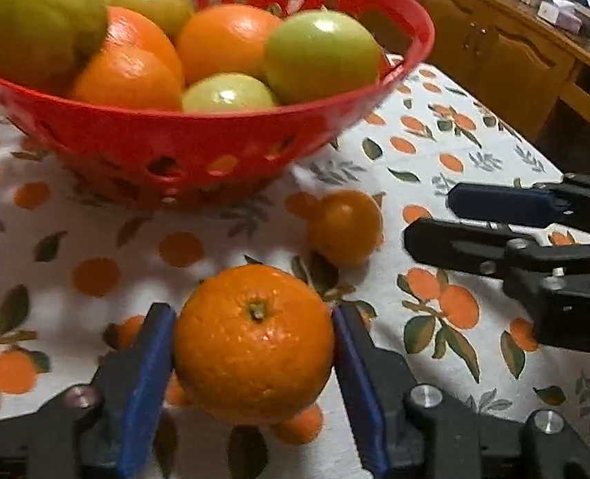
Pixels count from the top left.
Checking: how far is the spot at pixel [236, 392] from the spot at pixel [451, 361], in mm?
About 122 millimetres.
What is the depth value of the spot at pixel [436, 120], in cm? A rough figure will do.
About 34 centimetres.
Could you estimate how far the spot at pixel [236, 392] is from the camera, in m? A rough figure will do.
About 0.10 metres.
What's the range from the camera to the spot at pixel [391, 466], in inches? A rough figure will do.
About 3 inches.
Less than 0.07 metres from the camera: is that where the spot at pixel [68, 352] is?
No.
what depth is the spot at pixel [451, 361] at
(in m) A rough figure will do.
About 0.18 metres.
